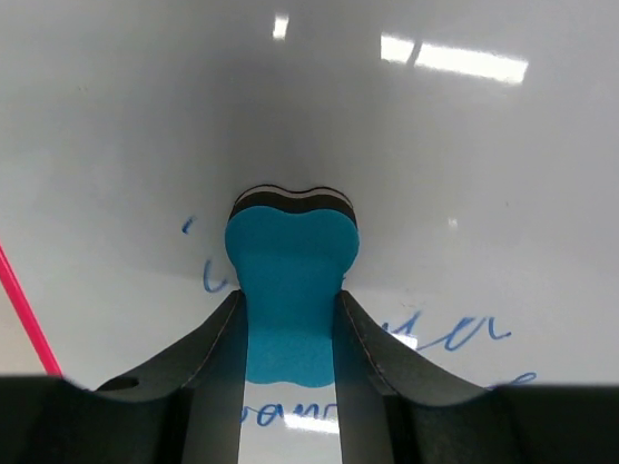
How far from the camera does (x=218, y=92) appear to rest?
130mm

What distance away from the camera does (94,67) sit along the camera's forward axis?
127 millimetres

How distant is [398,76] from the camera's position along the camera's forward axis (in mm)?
127

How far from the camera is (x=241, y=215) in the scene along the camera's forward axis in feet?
0.420

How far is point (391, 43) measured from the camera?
4.84 inches

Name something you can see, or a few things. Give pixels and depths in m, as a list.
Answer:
- blue eraser (291, 252): 0.133 m
- board (438, 146): 0.136 m
- writing (454, 334): 0.170 m

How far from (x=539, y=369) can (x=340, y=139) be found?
0.127 metres

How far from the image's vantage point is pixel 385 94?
0.423ft

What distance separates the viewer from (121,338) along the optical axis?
17.5cm

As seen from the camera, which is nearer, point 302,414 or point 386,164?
point 386,164

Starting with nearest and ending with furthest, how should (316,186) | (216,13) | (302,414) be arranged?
(216,13) < (316,186) < (302,414)

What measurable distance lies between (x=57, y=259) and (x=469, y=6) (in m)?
0.159

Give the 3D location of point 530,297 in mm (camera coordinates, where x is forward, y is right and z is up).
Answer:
(161, 81, -24)

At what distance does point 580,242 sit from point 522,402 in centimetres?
14.0

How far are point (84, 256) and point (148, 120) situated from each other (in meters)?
0.060

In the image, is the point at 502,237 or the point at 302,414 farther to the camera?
the point at 302,414

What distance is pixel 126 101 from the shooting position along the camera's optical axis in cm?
13.1

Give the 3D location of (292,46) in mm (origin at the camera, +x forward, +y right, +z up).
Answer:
(124, -5, 52)
